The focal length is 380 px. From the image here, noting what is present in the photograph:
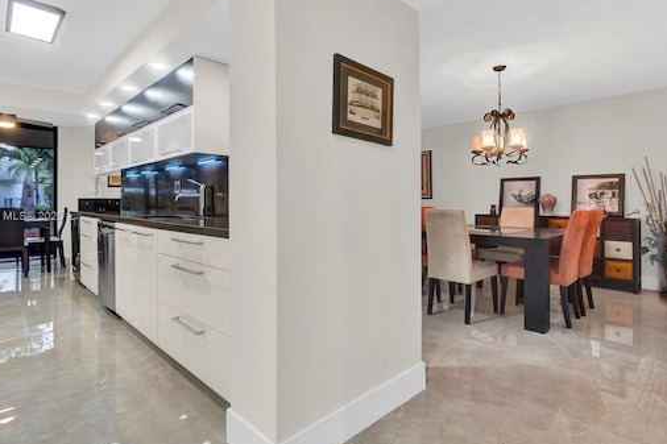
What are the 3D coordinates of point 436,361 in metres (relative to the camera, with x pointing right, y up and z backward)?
(0.67, -0.91, -2.54)

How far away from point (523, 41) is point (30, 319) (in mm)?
4836

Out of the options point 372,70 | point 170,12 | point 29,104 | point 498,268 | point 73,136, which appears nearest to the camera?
point 372,70

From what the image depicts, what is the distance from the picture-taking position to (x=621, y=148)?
481cm

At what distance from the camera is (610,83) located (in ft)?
14.2

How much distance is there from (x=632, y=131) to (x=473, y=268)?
122 inches

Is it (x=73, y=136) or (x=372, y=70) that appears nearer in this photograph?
(x=372, y=70)

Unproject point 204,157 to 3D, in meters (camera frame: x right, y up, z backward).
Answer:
(-1.10, 0.55, -3.19)

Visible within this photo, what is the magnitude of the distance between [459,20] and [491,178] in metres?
3.51

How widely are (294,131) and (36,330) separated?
295 centimetres

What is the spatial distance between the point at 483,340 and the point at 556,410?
951 mm

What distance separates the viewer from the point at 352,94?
1.72 m

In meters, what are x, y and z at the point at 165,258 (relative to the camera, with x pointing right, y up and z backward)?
(-1.02, -0.22, -2.28)

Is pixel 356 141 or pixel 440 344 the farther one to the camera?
pixel 440 344

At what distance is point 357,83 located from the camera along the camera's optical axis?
1744 millimetres

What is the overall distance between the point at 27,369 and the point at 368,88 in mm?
2607

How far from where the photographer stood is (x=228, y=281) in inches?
68.6

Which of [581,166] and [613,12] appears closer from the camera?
[613,12]

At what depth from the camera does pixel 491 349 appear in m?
2.74

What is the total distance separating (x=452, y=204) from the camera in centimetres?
649

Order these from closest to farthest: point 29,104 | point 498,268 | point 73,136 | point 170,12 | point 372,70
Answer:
point 372,70 < point 170,12 < point 498,268 < point 29,104 < point 73,136

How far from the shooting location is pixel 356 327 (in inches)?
69.8

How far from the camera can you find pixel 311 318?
5.13ft
